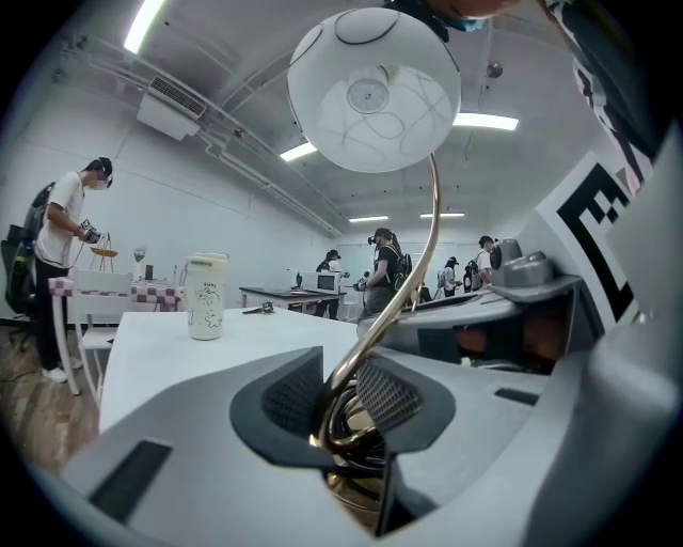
From this vantage point, how far off is the spot at 268,156 in metres? Answer: Roughly 2.65 m
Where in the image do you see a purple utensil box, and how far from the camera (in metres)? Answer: No purple utensil box in view, so I can't say.
Find a white patterned jar and give the pixel. Answer: 206,296
